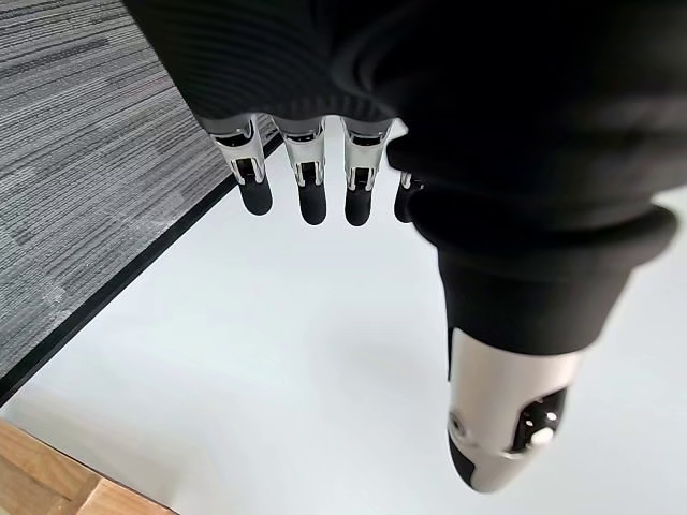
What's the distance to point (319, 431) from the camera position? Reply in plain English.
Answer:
It's about 0.410 m away.
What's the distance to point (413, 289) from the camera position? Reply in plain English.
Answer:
It's about 0.533 m away.
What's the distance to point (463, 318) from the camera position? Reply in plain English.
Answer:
It's about 0.073 m away.
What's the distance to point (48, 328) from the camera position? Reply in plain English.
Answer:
It's about 0.542 m away.
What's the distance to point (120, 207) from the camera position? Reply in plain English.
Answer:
It's about 0.619 m away.
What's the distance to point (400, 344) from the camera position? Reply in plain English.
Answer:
It's about 0.471 m away.
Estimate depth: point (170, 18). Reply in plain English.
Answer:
0.063 m, roughly.
